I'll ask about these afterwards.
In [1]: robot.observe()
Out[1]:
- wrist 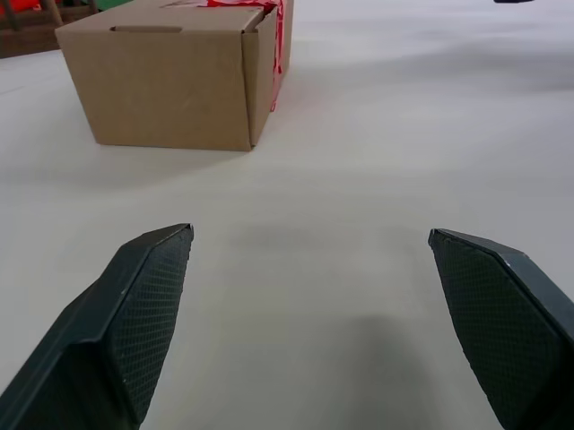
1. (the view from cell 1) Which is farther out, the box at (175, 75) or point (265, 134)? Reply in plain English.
Point (265, 134) is the farther one.
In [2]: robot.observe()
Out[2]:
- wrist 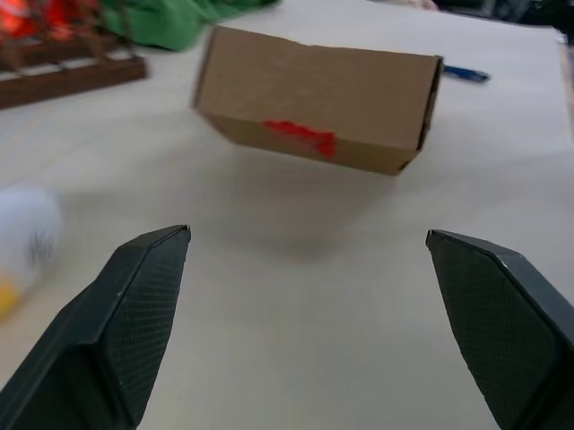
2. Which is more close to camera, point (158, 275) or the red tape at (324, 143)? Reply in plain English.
The nearer one is point (158, 275).
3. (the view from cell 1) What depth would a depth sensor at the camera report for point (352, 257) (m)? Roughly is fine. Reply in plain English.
0.12 metres, roughly.
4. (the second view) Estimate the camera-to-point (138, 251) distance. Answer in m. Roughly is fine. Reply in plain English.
Somewhere near 0.07 metres.
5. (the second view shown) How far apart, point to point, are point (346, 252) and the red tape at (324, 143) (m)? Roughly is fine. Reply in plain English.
Approximately 0.07 metres.
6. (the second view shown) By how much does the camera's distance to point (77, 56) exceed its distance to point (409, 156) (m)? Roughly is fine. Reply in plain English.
Just about 0.19 metres.
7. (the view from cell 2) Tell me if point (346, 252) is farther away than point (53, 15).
no
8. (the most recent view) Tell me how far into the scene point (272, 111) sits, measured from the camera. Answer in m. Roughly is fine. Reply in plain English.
About 0.22 metres from the camera.
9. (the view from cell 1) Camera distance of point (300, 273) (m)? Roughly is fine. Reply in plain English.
It's roughly 0.12 metres from the lens.
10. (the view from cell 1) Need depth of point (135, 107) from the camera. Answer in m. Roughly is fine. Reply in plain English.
Roughly 0.18 metres.
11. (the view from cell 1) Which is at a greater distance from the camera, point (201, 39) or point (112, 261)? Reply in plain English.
Point (201, 39), by depth.
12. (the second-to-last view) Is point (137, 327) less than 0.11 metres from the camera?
yes
